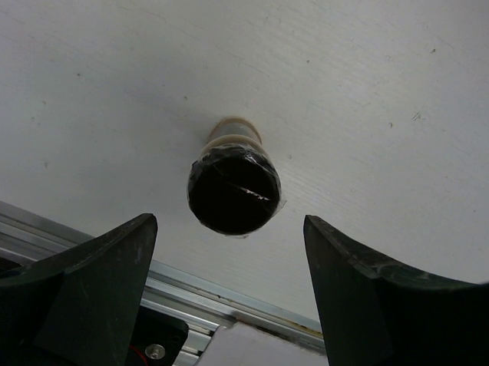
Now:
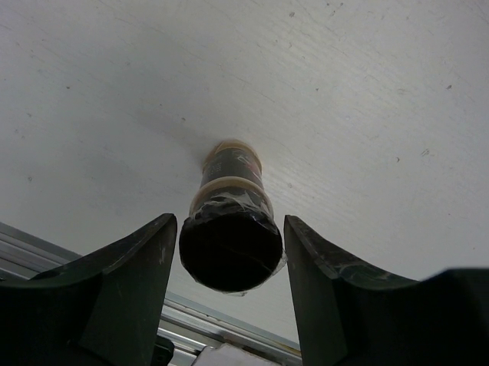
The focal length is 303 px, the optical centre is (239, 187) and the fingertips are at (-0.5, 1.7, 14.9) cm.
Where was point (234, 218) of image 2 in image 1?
[238, 159]
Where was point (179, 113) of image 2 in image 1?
[181, 92]
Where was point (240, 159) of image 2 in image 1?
[241, 128]
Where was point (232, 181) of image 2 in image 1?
[234, 138]
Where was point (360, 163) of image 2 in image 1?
[354, 130]
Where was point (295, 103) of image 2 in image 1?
[289, 75]
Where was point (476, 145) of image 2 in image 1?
[465, 106]
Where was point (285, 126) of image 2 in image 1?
[281, 99]
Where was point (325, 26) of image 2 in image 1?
[311, 1]
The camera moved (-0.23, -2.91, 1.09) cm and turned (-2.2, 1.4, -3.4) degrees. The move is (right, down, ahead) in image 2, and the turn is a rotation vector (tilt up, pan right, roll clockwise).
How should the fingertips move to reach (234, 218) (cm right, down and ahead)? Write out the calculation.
Match in image 1: (238, 159)
Lens distortion: small
Without the rotation = (238, 159) rotated by (2.2, -1.4, 3.4) degrees = (233, 147)
Parallax in y = 147 - 218 = -71 px
Pixels from centre = 147 - 187 = -40 px
Depth = (focal length * move down - pixels from centre * move ahead) / parallax = (303 * (-2.91) - (-40) * 1.09) / (-71) = (-881.73 - (-43.6)) / (-71) = -838.13 / (-71) = 11.8 cm
Right of the camera = (x - centre x) * depth / focal length = (234 - 239) * 11.8 / 303 = -0.2 cm
Down from the camera = (y - centre y) * depth / focal length = (218 - 187) * 11.8 / 303 = 1.2 cm
From the fingertips = (right, down, depth) - fingertips = (-0.2, 1.2, 11.8) - (-0.5, 1.7, 14.9) = (0.3, -0.5, -3.1) cm
Would closing now pinch that exact spot? no
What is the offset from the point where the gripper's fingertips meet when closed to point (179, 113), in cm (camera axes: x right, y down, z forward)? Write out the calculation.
Match in image 1: (181, 92)
Lens distortion: small
Without the rotation = (181, 92) rotated by (2.2, -1.4, 3.4) degrees = (179, 75)
Parallax in y = 75 - 113 = -38 px
Pixels from centre = 75 - 187 = -112 px
Depth = (focal length * move down - pixels from centre * move ahead) / parallax = (303 * (-2.91) - (-112) * 1.09) / (-38) = (-881.73 - (-122.08)) / (-38) = -759.65 / (-38) = 20.0 cm
Right of the camera = (x - centre x) * depth / focal length = (179 - 239) * 20.0 / 303 = -4.0 cm
Down from the camera = (y - centre y) * depth / focal length = (113 - 187) * 20.0 / 303 = -4.9 cm
From the fingertips = (right, down, depth) - fingertips = (-4.0, -4.9, 20.0) - (-0.5, 1.7, 14.9) = (-3.5, -6.6, 5.1) cm
Would closing now pinch that exact spot? no
